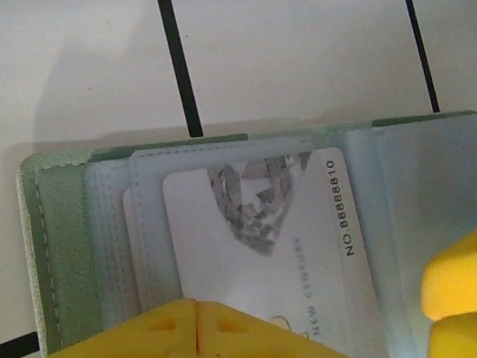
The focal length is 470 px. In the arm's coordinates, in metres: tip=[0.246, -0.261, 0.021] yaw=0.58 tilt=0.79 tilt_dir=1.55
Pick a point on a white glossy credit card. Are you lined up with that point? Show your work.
White glossy credit card: pixel (274, 242)
Spot straight below the gripper: (158, 315)
Gap right in the picture ≈ 0.023 m
Gap up in the picture ≈ 0.016 m
Picture right, in the arm's axes = (cos(yaw), sin(yaw)) = (cos(0.58), sin(0.58)) = (0.836, 0.548)
Picture up, in the arm's axes = (-sin(yaw), cos(yaw)) = (-0.548, 0.836)
Move = gap right × picture right + gap up × picture up = 0.023 × (0.836, 0.548) + 0.016 × (-0.548, 0.836) = (0.010, 0.026) m
Target = tip + move = (0.246, -0.261) + (0.010, 0.026) = (0.256, -0.235) m
Length of the move = √(0.010² + 0.026²) = 0.028 m
Lined up (within 0.02 m)? 0.028 ≥ 0.02, so no
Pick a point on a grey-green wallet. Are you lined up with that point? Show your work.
Grey-green wallet: pixel (61, 248)
Spot straight below the gripper: (158, 315)
Gap right in the picture ≈ -0.024 m
Gap up in the picture ≈ 0.016 m
Picture right, in the arm's axes = (cos(yaw), sin(yaw)) = (cos(0.58), sin(0.58)) = (0.836, 0.548)
Picture up, in the arm's axes = (-sin(yaw), cos(yaw)) = (-0.548, 0.836)
Move = gap right × picture right + gap up × picture up = -0.024 × (0.836, 0.548) + 0.016 × (-0.548, 0.836) = (-0.029, 0.000) m
Target = tip + move = (0.246, -0.261) + (-0.029, 0.000) = (0.217, -0.261) m
Length of the move = √((-0.029)² + 0.000²) = 0.029 m
Lined up (within 0.02 m)? 0.029 ≥ 0.02, so no
